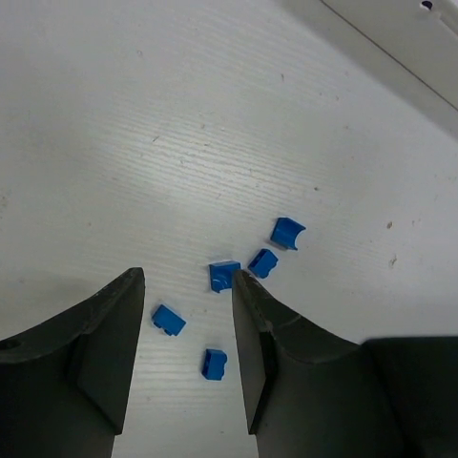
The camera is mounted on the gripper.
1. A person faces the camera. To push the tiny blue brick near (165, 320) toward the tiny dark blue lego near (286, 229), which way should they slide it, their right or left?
Left.
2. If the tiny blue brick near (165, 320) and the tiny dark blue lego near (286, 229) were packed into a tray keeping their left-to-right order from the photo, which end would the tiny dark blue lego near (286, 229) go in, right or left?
Right.
